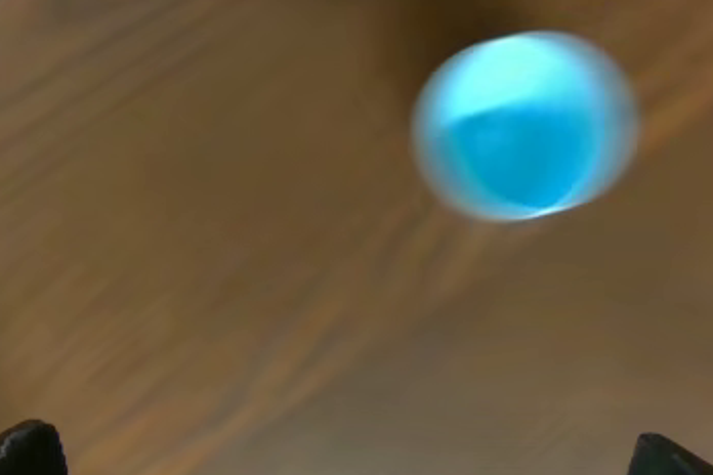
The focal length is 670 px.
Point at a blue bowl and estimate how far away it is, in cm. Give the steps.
Pixel: (527, 119)
Opposite edges: (417, 152), (630, 99)
Apparent size = √((630 − 417)² + (152 − 99)²) = 219 px
Real size ≈ 11.6 cm
Distance from the camera = focal length × real size / apparent size = 670 × 11.6 / 219 = 35.5 cm
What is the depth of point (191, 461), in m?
0.365
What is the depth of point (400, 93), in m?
0.367
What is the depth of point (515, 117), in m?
0.348
